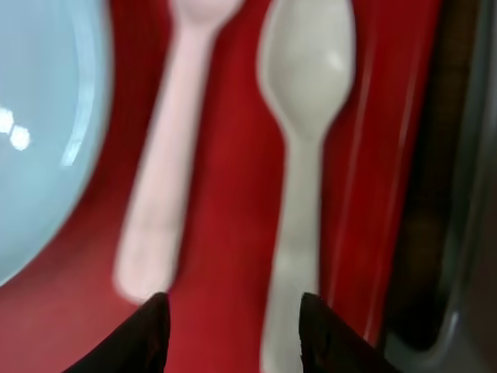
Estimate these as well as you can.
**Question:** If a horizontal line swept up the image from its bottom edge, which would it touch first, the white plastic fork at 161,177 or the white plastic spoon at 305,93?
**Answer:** the white plastic fork

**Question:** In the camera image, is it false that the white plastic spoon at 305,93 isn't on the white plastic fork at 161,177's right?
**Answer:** yes

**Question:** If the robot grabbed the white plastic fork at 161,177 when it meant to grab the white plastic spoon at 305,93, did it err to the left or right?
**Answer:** left

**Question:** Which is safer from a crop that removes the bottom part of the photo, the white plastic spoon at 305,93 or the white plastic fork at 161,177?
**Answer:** the white plastic spoon

